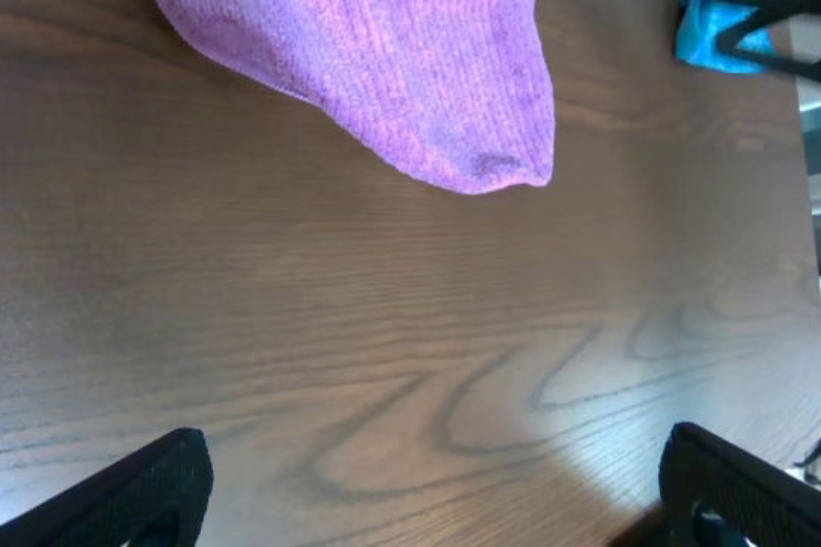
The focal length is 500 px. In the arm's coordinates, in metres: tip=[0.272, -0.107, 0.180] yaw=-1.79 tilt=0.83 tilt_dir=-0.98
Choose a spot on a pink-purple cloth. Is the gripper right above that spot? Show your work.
Pink-purple cloth: at (420, 70)
Where the gripper would land: (195, 371)
Gap right in the picture ≈ 0.131 m
Gap up in the picture ≈ 0.197 m
Picture right, in the arm's axes = (cos(yaw), sin(yaw)) = (cos(-1.79), sin(-1.79)) = (-0.217, -0.976)
Picture up, in the arm's axes = (-sin(yaw), cos(yaw)) = (0.976, -0.217)
Move = gap right × picture right + gap up × picture up = 0.131 × (-0.217, -0.976) + 0.197 × (0.976, -0.217) = (0.164, -0.171) m
New position = tip + move = (0.272, -0.107) + (0.164, -0.171) = (0.436, -0.278) m
Length of the move = √(0.164² + (-0.171)²) = 0.237 m
Lined up (within 0.02 m)? 0.237 ≥ 0.02, so no
